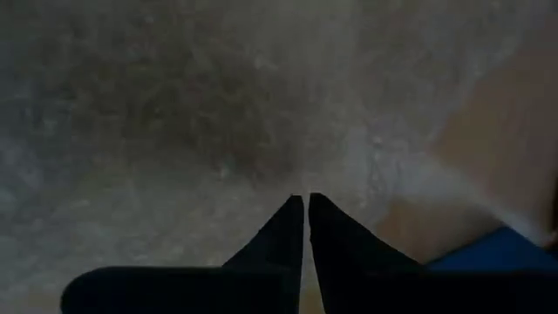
Could you figure out which of the spot at pixel (507, 137) and the spot at pixel (178, 236) is farther away?
The spot at pixel (507, 137)

Depth of the spot at pixel (506, 218) minus depth of the spot at pixel (108, 119)?
0.152 metres

How long would a straight line from the spot at pixel (178, 236) to the spot at pixel (507, 137) be?
0.195 metres

Is it the spot at pixel (185, 25) or the spot at pixel (389, 84) that's farther from the camera?
The spot at pixel (389, 84)

The spot at pixel (454, 71) — depth?
0.127 metres

